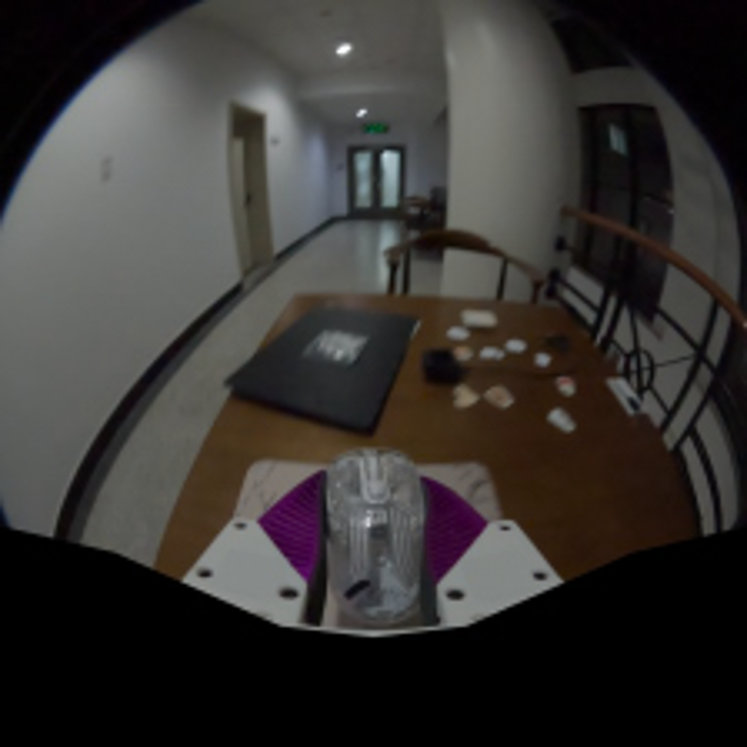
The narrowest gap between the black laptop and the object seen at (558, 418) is 9 in.
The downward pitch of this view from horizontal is 37 degrees.
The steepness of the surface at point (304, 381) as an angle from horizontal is 3 degrees.
